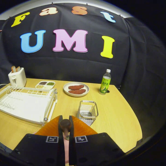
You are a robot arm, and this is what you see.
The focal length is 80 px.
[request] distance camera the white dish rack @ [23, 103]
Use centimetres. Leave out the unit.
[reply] 32
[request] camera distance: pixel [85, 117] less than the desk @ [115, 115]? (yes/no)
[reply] Yes
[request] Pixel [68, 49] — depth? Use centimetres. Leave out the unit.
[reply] 63
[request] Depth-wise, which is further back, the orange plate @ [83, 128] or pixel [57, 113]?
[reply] pixel [57, 113]
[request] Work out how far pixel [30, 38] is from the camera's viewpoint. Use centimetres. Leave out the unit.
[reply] 50
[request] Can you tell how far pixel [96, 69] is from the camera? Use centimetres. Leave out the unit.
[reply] 78
